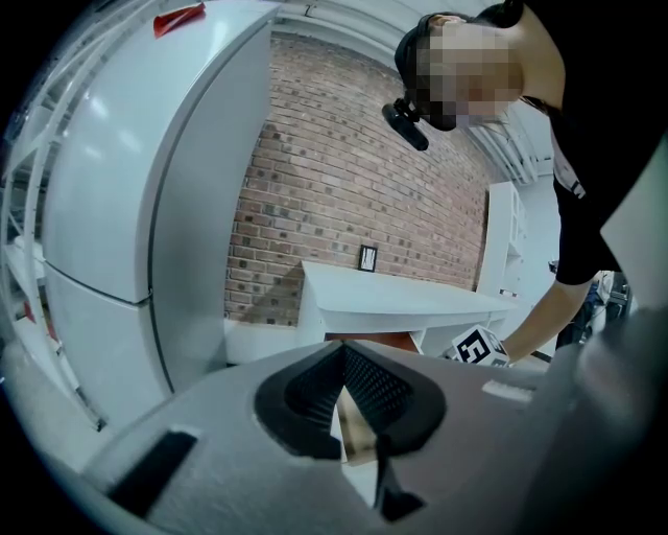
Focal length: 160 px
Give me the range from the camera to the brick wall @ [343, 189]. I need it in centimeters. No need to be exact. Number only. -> 84
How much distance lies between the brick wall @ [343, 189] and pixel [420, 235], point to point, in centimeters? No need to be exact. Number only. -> 64
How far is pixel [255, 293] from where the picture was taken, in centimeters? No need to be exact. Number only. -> 77
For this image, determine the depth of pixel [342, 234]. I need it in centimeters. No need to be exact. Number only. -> 88
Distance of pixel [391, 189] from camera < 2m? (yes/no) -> yes
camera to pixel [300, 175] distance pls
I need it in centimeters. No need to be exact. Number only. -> 76
